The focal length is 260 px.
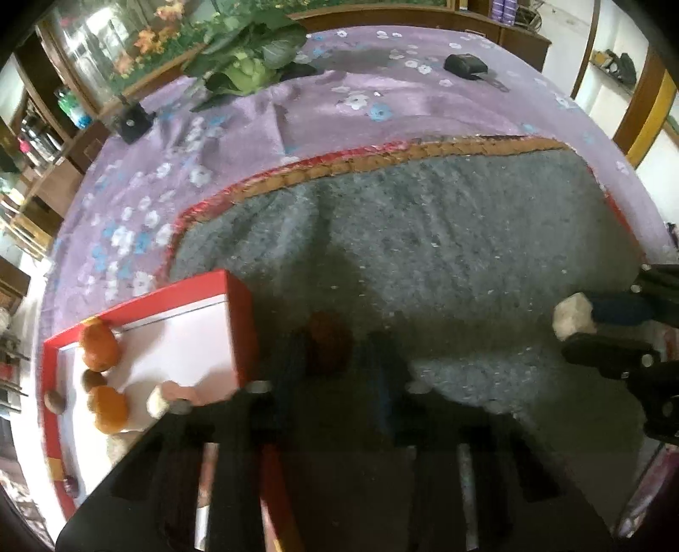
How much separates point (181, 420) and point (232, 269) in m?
0.10

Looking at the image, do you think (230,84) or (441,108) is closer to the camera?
(441,108)

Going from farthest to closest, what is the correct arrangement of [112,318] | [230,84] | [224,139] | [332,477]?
[230,84] → [224,139] → [112,318] → [332,477]

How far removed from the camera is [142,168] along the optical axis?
0.24m

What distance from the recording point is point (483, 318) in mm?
123

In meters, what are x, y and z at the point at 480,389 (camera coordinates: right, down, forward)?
(0.072, 0.056, 0.108)

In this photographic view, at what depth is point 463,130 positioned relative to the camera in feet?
0.59

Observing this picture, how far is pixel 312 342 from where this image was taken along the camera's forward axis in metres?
0.12

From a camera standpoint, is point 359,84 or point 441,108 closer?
point 441,108

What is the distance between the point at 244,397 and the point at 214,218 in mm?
133

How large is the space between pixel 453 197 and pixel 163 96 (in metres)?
0.57

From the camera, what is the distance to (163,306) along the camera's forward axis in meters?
0.13

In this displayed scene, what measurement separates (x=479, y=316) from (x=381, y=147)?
0.434 ft

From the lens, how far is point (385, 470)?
9.6 cm

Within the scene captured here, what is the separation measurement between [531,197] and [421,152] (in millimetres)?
91

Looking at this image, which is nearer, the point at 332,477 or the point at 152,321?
the point at 332,477

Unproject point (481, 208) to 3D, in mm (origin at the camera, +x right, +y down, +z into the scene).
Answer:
(96, -45, 149)

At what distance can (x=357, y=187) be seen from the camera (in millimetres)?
162

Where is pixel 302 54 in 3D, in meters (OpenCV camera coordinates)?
(-0.056, -0.371, 0.315)

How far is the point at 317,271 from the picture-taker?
5.64 inches

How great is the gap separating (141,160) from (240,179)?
209 millimetres

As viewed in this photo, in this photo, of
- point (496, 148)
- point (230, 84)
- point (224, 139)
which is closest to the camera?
point (496, 148)

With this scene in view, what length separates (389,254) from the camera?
0.14 m
